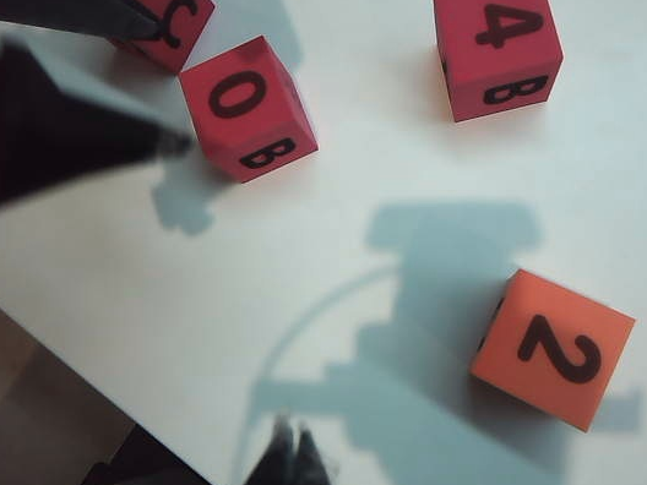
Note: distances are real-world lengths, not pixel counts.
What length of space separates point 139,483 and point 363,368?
2.007ft

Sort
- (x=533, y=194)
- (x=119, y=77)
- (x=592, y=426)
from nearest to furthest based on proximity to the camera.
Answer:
1. (x=592, y=426)
2. (x=533, y=194)
3. (x=119, y=77)

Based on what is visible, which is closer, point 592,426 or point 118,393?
point 592,426

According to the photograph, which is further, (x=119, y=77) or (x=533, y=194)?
(x=119, y=77)

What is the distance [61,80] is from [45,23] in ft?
0.48

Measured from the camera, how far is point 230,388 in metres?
0.32

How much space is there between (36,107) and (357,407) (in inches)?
8.13

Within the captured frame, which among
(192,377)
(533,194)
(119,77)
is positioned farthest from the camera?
(119,77)

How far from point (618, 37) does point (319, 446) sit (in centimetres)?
27.2

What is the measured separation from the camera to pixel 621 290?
0.27 metres

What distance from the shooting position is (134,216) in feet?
1.14

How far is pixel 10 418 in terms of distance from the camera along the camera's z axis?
122.1cm

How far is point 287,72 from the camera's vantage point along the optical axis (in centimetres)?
32.6

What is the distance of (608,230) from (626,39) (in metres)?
0.10

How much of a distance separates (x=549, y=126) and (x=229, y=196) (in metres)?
0.18

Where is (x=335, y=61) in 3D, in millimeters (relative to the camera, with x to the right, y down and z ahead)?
(7, -108, 330)

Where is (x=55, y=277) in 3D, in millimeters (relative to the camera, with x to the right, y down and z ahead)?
(-164, 21, 352)

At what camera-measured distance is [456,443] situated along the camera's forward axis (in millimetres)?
283

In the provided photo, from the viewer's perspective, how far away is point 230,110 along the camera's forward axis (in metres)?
0.29

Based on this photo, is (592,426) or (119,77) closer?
(592,426)

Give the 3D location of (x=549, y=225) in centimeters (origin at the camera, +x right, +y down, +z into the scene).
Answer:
(11.8, -0.9, 28.7)

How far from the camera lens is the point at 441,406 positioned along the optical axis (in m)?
0.29

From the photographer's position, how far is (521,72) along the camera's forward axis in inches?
10.16
